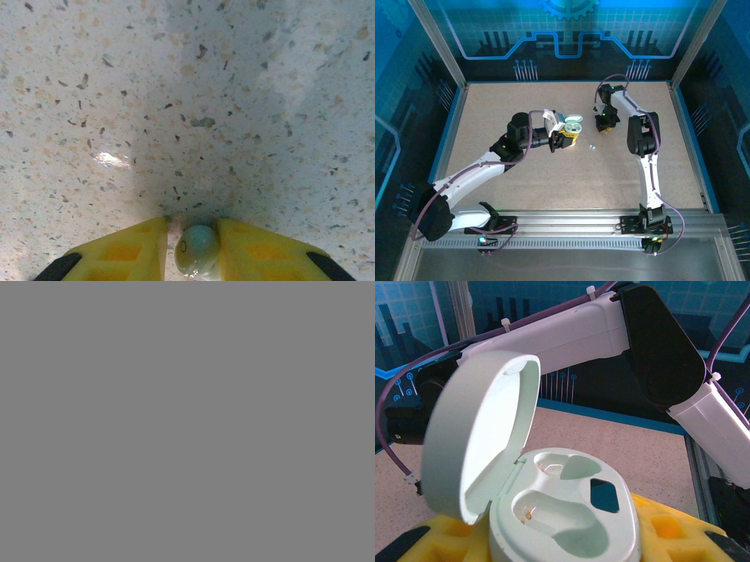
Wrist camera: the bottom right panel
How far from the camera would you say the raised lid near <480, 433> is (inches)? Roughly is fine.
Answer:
3 in
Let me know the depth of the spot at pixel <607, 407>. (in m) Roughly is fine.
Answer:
0.73 m
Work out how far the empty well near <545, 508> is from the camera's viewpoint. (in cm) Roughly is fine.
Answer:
6 cm
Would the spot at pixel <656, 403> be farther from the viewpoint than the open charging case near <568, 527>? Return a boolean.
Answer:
True
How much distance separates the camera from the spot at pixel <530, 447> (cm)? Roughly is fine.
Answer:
56 cm
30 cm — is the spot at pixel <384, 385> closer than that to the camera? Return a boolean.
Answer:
False
